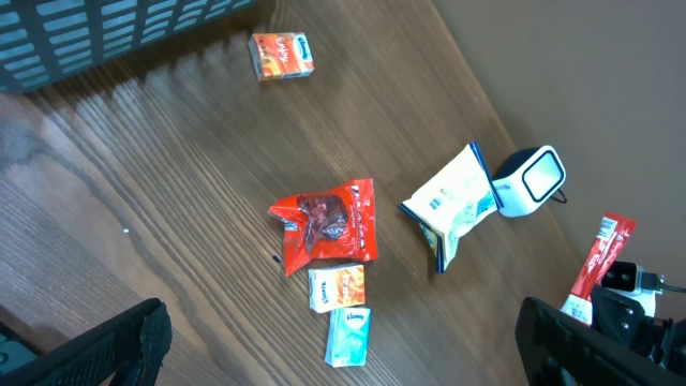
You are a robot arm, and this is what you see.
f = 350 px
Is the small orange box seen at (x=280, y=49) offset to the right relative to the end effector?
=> no
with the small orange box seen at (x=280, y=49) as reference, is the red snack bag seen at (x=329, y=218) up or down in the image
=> down
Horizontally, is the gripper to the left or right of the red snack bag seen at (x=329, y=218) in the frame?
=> right
